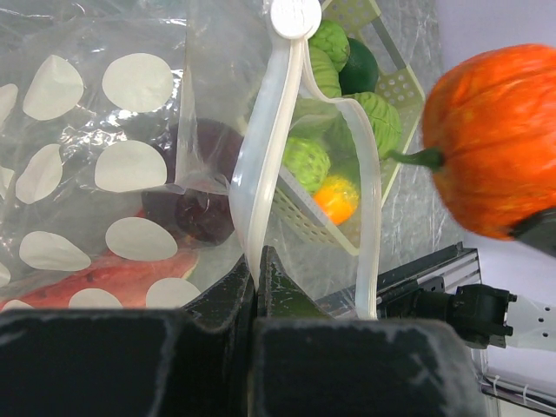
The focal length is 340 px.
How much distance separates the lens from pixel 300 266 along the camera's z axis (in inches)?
17.04

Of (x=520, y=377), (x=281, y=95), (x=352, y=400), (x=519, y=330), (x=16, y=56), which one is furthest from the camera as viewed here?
(x=520, y=377)

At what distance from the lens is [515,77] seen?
112mm

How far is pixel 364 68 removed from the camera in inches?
17.69

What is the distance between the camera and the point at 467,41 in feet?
2.44

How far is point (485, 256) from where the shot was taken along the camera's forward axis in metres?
0.77

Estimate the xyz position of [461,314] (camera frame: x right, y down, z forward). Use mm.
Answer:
(267, 149, 487)

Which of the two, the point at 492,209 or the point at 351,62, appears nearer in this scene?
the point at 492,209

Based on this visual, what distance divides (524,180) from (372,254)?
4.08 inches

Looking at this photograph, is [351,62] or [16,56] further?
[351,62]

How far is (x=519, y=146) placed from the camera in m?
0.11

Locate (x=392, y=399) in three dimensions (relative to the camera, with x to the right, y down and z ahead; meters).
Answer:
(0.010, 0.017, 0.030)

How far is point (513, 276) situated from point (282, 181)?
2.218 ft

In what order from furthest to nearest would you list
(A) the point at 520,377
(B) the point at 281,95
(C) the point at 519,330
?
(A) the point at 520,377, (C) the point at 519,330, (B) the point at 281,95

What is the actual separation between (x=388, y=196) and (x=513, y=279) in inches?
15.97

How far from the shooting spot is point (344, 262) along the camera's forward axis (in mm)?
487

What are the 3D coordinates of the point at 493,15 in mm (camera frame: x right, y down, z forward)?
(452, -410, 703)

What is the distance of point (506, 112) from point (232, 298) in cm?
10.6

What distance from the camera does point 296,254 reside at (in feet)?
1.41

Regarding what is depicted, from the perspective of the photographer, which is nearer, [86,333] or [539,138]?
[86,333]

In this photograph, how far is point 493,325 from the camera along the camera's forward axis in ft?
1.50

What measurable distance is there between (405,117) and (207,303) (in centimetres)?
49.2

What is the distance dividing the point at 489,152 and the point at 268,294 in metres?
0.10
